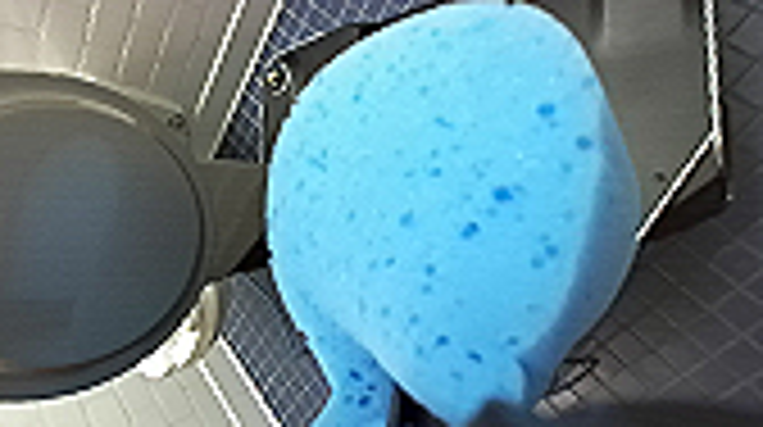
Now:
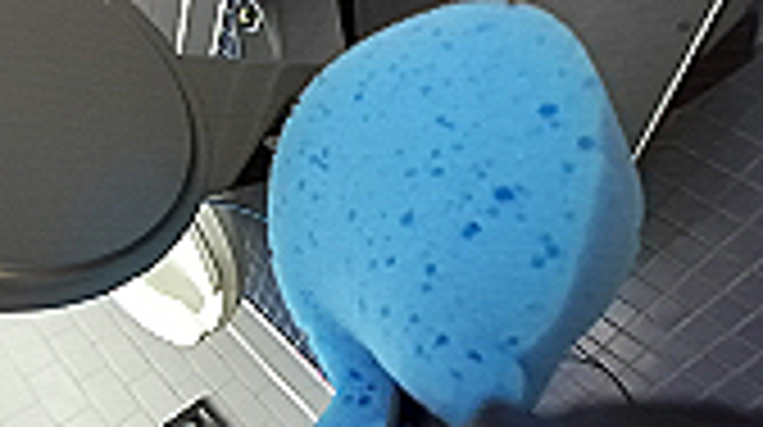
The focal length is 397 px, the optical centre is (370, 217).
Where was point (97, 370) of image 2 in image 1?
hidden
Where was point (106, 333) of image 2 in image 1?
hidden
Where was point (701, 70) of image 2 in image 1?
[674, 215]
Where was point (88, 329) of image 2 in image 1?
hidden
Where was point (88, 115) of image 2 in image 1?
[112, 230]
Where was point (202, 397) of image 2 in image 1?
out of view
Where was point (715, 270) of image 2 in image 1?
[681, 394]
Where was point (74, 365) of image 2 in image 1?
hidden
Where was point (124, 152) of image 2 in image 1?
[136, 261]
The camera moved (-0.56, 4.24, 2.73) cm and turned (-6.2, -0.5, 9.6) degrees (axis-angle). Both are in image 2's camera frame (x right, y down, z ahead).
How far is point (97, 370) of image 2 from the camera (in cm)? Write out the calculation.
Match in image 1: hidden, so can't triangulate
Estimated depth ≈ 112.7 cm
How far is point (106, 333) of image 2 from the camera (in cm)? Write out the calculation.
Match in image 1: hidden, so can't triangulate
Estimated depth ≈ 119.9 cm
